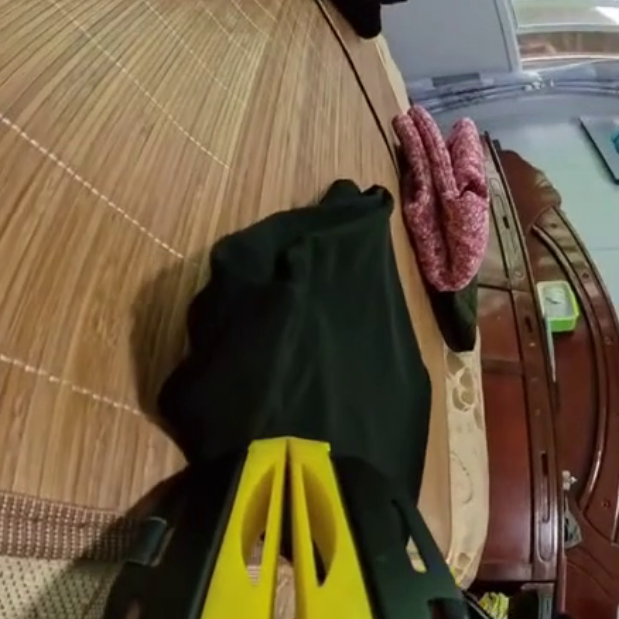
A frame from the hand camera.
* **point (215, 208) or point (554, 188) farther away:** Point (554, 188)
* **measured distance point (215, 208) to point (554, 188):** 2740 millimetres
* **point (156, 129) camera distance:** 217 millimetres
* **straight-line distance point (177, 385) to point (472, 547):** 1272 millimetres
* **straight-line distance point (447, 208) to point (156, 129):** 871 millimetres
* **lens-to-point (156, 142) distance:** 214 millimetres
* **point (447, 208) depth (from camera):** 969 millimetres
* **lens-to-point (177, 385) distance:** 172 millimetres
